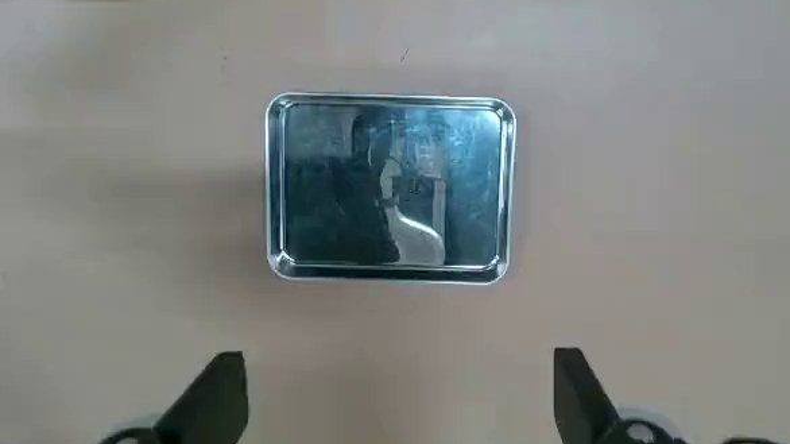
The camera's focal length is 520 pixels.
With respect to the gripper, is the metal tray at (x=391, y=186) located on the left or on the right? Answer in a sentence.
Answer:
Relative to the end effector, the metal tray at (x=391, y=186) falls on the left.
How far is the metal tray at (x=391, y=186) beyond where the jaws currently end, along the gripper axis? Answer in a sentence.
Answer:
In the pointing direction, the distance still to close between the jaws and the metal tray at (x=391, y=186) is 0.421 m.
